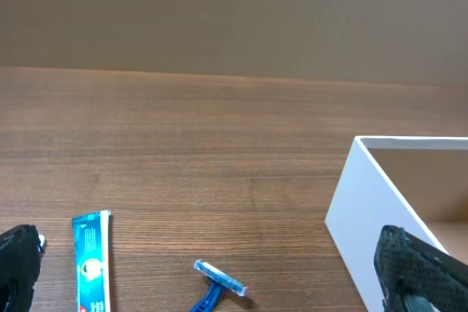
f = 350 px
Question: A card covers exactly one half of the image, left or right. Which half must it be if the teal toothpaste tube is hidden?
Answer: left

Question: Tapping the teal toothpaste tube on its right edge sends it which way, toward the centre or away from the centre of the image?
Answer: away from the centre

